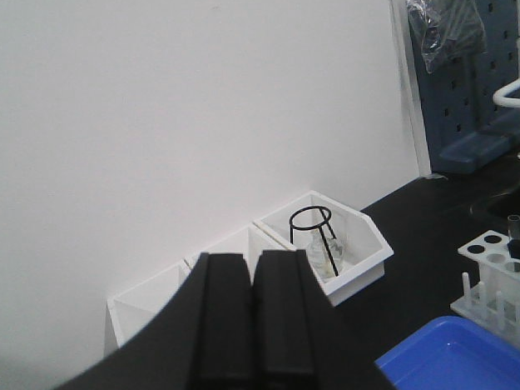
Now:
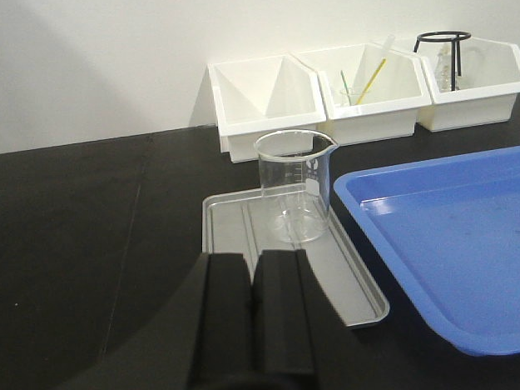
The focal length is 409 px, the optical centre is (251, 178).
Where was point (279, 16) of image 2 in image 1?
[164, 234]
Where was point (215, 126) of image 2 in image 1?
hidden
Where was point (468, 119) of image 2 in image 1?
[354, 289]
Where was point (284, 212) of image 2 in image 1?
out of view
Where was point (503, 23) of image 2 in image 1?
[351, 168]
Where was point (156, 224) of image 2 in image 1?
out of view
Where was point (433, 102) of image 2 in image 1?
hidden
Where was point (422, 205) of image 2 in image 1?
out of view
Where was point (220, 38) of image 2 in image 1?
[113, 274]
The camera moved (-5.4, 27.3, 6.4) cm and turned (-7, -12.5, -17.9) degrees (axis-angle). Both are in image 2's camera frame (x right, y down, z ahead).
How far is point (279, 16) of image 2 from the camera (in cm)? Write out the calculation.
In image 1: (164, 234)
Lens distortion: small
Without the rotation = (164, 234) rotated by (7, 12.5, 17.9) degrees = (249, 169)
Shift in y = 169 − 16 = 153 px
Pixels from centre = 169 − 178 = -9 px
Depth = (focal length × move down − pixels from centre × move ahead) / shift = (409 × 27.3 − (-9) × 6.4) / 153 = (11165.7 − (-57.6)) / 153 = 11223.3 / 153 = 73.4 cm
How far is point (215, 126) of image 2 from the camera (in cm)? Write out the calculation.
In image 1: hidden, so can't triangulate
Estimated depth ≈ 78.8 cm
